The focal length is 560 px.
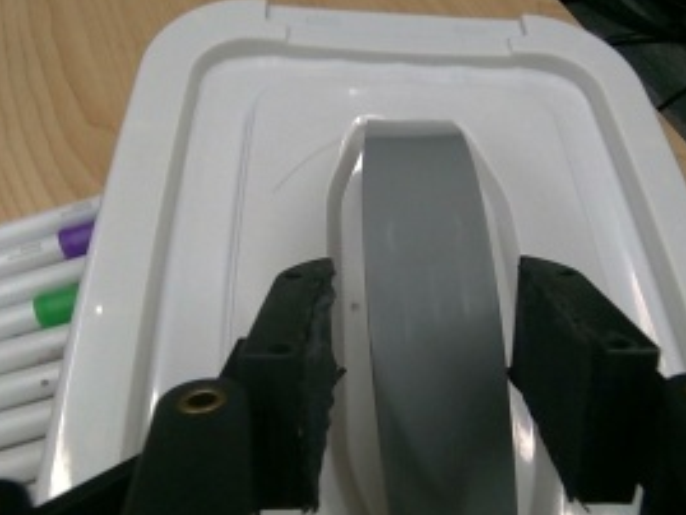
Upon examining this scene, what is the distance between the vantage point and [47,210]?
30.3cm

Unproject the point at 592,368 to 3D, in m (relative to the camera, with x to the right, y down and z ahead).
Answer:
(0.033, 0.015, 0.071)

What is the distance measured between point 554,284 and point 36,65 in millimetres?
367

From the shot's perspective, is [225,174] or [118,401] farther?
[225,174]

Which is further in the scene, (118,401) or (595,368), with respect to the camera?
(118,401)

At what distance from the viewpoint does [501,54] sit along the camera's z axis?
24.5cm

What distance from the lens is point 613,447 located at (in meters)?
0.072

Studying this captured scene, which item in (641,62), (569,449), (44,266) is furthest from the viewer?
(641,62)

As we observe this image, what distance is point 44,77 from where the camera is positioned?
0.349 metres

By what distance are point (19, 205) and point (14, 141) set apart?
0.150 ft

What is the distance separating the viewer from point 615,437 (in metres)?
0.072

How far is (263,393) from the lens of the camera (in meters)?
0.074

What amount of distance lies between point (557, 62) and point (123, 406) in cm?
22.4

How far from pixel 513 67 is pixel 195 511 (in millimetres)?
245

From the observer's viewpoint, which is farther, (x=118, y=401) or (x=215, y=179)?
(x=215, y=179)

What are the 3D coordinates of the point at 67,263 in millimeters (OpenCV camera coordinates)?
(-130, 3, 270)

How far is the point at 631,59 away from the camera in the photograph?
136.4 centimetres

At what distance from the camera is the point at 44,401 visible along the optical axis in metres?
0.239

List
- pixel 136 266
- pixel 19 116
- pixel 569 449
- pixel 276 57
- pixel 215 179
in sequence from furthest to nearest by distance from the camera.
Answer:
pixel 19 116
pixel 276 57
pixel 215 179
pixel 136 266
pixel 569 449

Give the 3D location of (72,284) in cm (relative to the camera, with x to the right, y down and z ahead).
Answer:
(-12.5, 1.3, 26.6)

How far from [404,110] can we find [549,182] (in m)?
0.067

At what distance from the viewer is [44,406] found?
0.238m
